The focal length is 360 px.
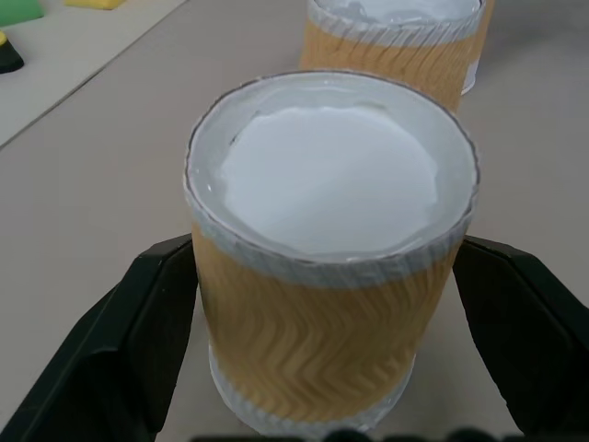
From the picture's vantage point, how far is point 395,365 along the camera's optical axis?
7.7 centimetres

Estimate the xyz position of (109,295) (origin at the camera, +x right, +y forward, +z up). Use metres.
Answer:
(-0.034, 0.067, -0.013)

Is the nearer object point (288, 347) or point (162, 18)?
point (288, 347)

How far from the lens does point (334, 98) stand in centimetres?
7.9

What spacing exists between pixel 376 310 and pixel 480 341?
0.120ft

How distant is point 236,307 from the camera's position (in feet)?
0.213

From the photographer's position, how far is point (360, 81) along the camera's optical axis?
0.078 metres

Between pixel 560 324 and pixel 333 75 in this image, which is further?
pixel 333 75

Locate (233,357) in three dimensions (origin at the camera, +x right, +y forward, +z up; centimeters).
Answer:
(-1.3, 7.8, -2.9)

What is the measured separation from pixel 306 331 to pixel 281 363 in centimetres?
1.2

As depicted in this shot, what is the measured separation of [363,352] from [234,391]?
0.041 metres

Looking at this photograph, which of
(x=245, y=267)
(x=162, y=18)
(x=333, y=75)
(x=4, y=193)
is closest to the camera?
(x=245, y=267)

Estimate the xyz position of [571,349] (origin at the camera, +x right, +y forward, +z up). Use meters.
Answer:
(0.045, 0.058, -0.020)

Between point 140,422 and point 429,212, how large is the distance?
6.4 centimetres

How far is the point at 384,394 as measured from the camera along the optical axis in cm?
8.6

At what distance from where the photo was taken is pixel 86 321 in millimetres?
62

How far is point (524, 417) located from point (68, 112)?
253mm

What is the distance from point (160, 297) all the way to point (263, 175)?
0.031m

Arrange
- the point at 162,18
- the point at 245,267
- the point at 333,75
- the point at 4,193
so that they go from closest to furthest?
1. the point at 245,267
2. the point at 333,75
3. the point at 4,193
4. the point at 162,18

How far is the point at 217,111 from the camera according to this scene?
7.1 centimetres

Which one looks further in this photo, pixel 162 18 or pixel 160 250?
pixel 162 18

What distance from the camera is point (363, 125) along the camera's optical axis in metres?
0.075

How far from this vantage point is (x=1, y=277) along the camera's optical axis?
13.8 centimetres
